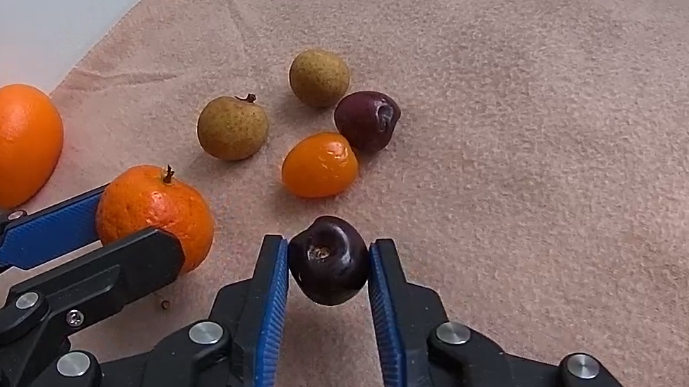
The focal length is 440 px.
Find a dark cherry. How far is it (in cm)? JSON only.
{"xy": [329, 260], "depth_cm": 11.2}
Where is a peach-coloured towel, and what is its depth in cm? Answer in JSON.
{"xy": [620, 170], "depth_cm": 13.1}
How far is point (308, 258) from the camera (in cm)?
11.3
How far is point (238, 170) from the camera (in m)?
0.183
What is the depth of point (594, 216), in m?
0.126
